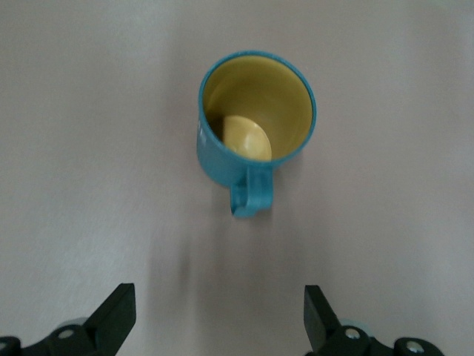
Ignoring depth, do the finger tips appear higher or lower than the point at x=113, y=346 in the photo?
higher
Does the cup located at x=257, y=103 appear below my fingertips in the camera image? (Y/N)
N
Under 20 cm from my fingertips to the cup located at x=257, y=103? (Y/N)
Y
